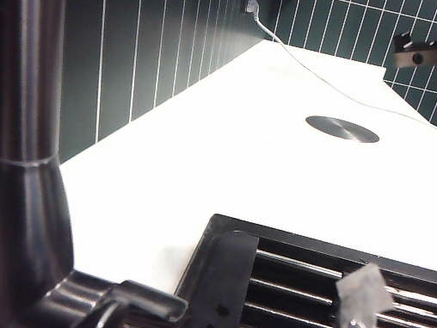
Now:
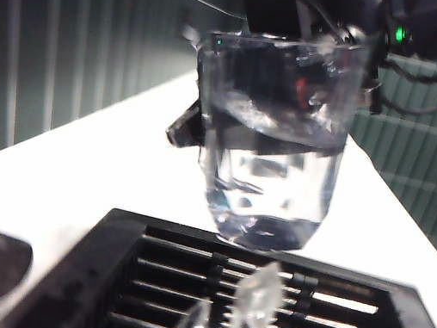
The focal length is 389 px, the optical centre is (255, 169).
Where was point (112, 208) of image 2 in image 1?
[213, 215]
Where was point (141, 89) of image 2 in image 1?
[207, 71]
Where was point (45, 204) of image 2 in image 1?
[138, 213]
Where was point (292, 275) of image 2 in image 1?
out of view
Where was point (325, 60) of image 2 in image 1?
moved
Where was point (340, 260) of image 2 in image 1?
out of view
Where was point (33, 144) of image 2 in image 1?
[120, 141]
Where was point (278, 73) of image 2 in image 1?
moved
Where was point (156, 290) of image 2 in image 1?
[272, 315]
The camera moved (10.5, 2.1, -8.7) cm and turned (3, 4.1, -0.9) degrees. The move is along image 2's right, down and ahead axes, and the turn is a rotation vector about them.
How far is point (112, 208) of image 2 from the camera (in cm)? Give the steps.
In image 1: (213, 215)
Lens distortion: small
Without the rotation = (213, 215) rotated by (-3, -4.1, 0.9) degrees = (183, 236)
Parallax in x = 183 − 112 = 71 px
Pixels from centre = 183 − 255 = -72 px
Depth = (focal length × move right − pixels from centre × move ahead) ÷ parallax = (389 × 10.5 − (-72) × (-8.7)) ÷ 71 = (4084.5 − 626.4) ÷ 71 = 3458.1 ÷ 71 = 48.7 cm
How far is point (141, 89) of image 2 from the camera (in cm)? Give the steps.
In image 1: (207, 71)
Lens distortion: small
Without the rotation = (207, 71) rotated by (-3, -4.1, 0.9) degrees = (181, 90)
Parallax in x = 181 − 141 = 40 px
Pixels from centre = 181 − 255 = -74 px
Depth = (focal length × move right − pixels from centre × move ahead) ÷ parallax = (389 × 10.5 − (-74) × (-8.7)) ÷ 40 = (4084.5 − 643.8) ÷ 40 = 3440.7 ÷ 40 = 86.0 cm
